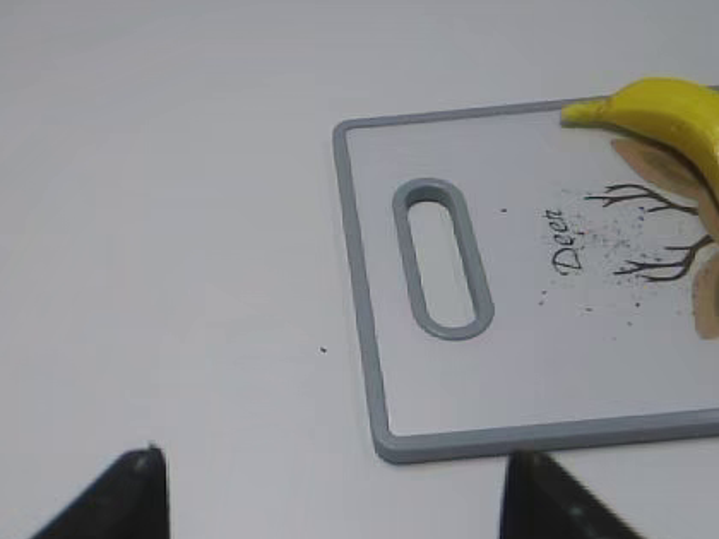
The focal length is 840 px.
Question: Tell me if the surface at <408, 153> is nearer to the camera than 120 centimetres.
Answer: yes

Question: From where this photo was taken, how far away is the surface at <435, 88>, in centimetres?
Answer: I'd estimate 54 centimetres.

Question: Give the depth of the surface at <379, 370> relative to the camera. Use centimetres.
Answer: Roughly 40 centimetres.

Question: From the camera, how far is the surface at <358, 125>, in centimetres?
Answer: About 51 centimetres from the camera.

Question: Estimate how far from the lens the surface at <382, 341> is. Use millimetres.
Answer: It's about 411 millimetres away.

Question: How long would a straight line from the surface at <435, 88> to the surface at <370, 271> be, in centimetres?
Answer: Around 16 centimetres.

